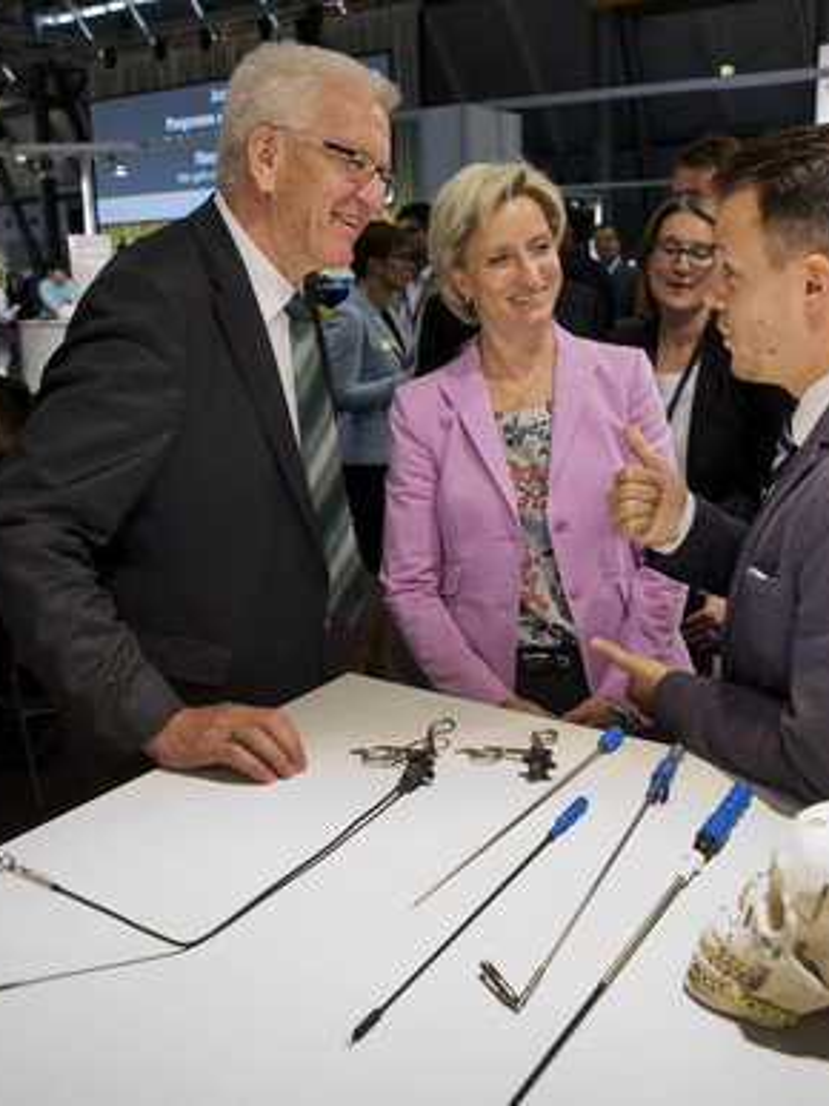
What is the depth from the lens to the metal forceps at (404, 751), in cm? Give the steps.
Opposite edges: (355, 758), (456, 721)
True span across the view ≈ 14.0 cm
Apparent span = √((456 - 355)² + (758 - 721)²) = 108 px
Focal length ≈ 1020 px
Distance from the camera = focal length × true span / apparent span = 1020 × 14.0 / 108 = 132.2 cm
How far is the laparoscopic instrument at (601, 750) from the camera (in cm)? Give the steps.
Opposite edges: (422, 905), (621, 728)
True span across the view ≈ 32.0 cm
Apparent span = √((621 - 422)² + (905 - 728)²) = 266 px
Distance from the camera = focal length × true span / apparent span = 1020 × 32.0 / 266 = 122.7 cm
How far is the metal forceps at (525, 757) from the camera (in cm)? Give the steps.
Opposite edges: (456, 754), (556, 730)
True span across the view ≈ 13.2 cm
Apparent span = √((556 - 456)² + (754 - 730)²) = 103 px
Distance from the camera = focal length × true span / apparent span = 1020 × 13.2 / 103 = 130.7 cm
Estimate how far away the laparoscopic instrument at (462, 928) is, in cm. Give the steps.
Opposite edges: (587, 798), (348, 1042)
True span across the view ≈ 33.3 cm
Apparent span = √((587 - 348)² + (1042 - 798)²) = 342 px
Distance from the camera = focal length × true span / apparent span = 1020 × 33.3 / 342 = 99.3 cm
